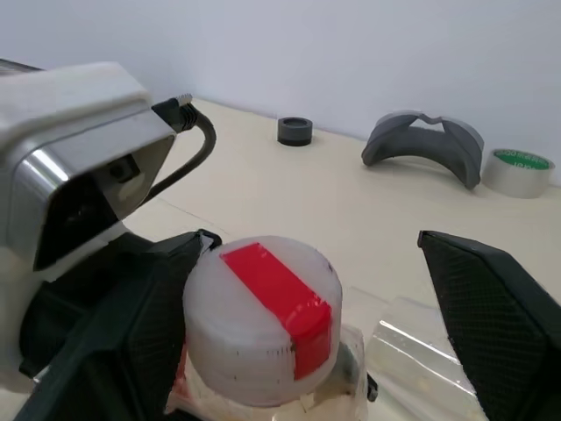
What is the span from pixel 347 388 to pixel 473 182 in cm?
48.9

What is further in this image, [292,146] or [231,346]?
[292,146]

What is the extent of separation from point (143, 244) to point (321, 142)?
1.877 ft

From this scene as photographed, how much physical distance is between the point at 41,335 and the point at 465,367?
0.396 feet

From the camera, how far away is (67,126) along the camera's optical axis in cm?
7.9

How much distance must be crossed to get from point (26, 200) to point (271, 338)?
6.2 centimetres

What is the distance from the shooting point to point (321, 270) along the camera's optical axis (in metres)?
0.092

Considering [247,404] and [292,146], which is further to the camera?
[292,146]

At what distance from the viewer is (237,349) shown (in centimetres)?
7.5

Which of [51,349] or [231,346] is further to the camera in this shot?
[51,349]

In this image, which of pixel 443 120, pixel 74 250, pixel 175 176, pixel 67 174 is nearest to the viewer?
pixel 67 174

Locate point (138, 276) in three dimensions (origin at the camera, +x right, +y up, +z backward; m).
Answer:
(-0.028, -0.014, -0.071)

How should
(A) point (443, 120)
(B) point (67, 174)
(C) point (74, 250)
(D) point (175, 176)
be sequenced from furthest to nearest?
1. (A) point (443, 120)
2. (D) point (175, 176)
3. (C) point (74, 250)
4. (B) point (67, 174)

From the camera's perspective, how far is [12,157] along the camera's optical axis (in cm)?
7.2

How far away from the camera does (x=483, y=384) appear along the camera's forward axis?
7.0 cm

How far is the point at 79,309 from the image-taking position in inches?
4.17

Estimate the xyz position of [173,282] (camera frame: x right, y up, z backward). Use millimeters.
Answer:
(-23, -17, -77)

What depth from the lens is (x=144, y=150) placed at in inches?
3.64

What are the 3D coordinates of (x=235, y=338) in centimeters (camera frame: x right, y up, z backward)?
(-0.9, -2.9, -7.6)

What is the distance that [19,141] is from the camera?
0.238 feet

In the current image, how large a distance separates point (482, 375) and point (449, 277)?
2.3 cm

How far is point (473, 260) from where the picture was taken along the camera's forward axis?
75mm

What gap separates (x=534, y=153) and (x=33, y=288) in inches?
27.05
